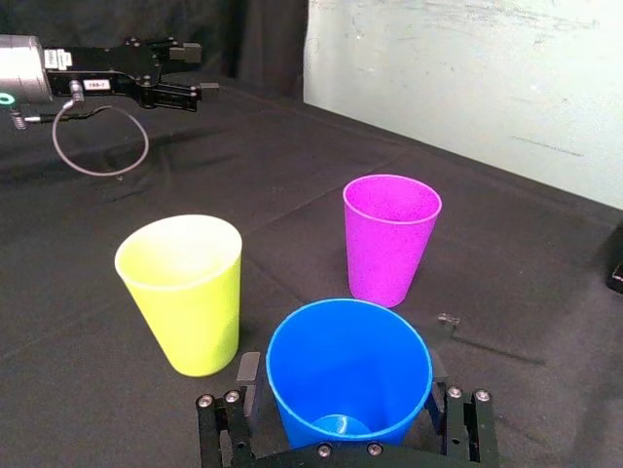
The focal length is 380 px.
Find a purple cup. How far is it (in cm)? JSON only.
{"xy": [390, 210], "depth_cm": 29.1}
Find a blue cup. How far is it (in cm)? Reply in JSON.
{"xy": [348, 368], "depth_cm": 18.6}
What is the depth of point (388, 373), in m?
0.176
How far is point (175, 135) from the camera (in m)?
0.545
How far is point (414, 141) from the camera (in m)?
0.541
